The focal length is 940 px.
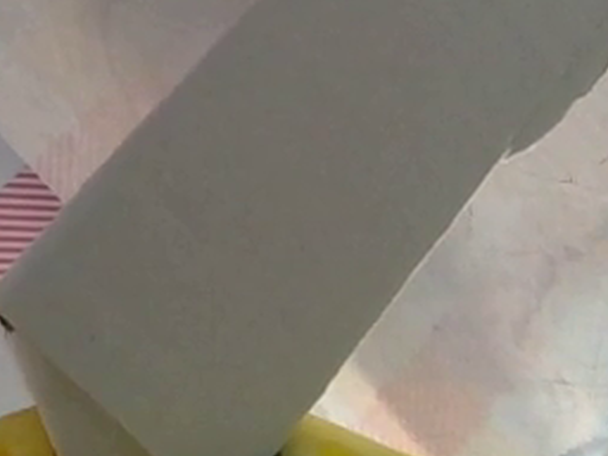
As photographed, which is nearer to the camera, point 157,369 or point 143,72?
point 157,369

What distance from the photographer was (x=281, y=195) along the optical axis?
8.5cm

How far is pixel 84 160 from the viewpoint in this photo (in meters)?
0.559

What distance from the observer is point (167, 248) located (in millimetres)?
81

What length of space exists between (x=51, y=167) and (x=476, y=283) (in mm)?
394

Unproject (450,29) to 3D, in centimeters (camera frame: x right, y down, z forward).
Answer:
(1.4, -1.9, 9.3)

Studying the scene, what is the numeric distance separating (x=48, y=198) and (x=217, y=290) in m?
0.694

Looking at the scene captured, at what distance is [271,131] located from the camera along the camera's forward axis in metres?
0.086

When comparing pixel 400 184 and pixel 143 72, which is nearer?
pixel 400 184

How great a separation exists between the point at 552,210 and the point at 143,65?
18.7cm

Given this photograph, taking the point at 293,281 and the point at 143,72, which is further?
the point at 143,72

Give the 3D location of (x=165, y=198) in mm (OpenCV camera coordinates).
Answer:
(-12, -3, 82)

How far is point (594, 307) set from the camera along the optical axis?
28.3 centimetres

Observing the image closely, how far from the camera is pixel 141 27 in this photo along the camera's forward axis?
1.158ft

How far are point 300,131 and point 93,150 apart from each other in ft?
1.507

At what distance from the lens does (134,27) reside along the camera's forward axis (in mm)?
357

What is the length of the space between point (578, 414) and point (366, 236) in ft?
0.908

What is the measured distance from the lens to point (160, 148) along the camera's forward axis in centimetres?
8.2

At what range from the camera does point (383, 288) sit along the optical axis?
0.088m

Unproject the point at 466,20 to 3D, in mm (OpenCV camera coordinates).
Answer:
(16, -20, 93)

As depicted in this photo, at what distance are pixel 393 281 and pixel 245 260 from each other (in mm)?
14
